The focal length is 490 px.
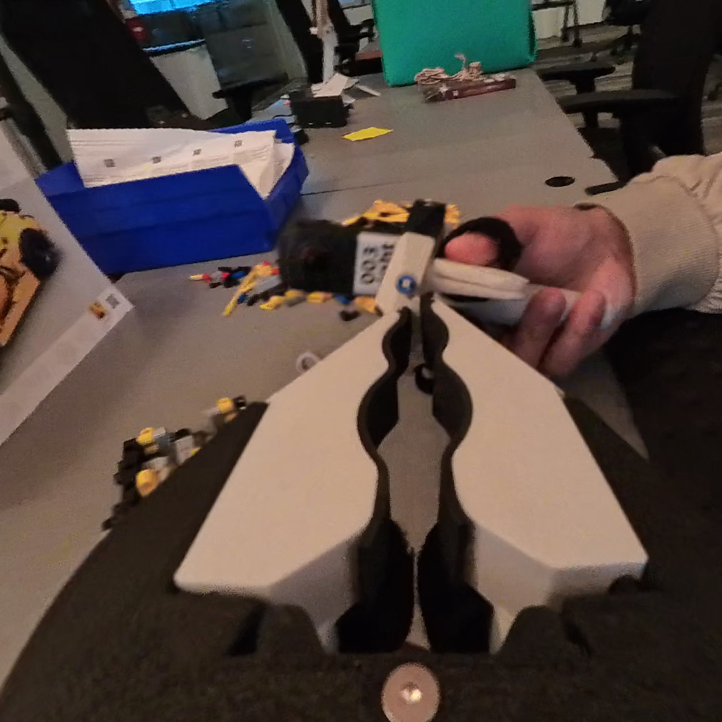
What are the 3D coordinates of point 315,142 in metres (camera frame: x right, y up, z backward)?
(-0.079, 0.432, -0.977)

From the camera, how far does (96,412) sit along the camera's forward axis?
0.399 metres

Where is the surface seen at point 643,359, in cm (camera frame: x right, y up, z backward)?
(17.1, 0.1, -27.5)

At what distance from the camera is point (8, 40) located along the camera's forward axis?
1.148 m

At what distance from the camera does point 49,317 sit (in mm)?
452

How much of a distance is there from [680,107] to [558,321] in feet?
3.467

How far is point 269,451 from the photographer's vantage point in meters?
0.087

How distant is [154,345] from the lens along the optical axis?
46.2 cm

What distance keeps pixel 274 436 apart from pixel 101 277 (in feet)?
1.615

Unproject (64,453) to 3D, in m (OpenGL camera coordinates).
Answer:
(-0.199, -0.062, -0.369)

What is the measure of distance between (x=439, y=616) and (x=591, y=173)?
0.556m

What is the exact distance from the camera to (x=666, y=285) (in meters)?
0.277

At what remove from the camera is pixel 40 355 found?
436 mm

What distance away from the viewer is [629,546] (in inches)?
2.54

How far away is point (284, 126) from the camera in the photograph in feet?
2.206

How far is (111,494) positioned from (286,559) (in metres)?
0.296
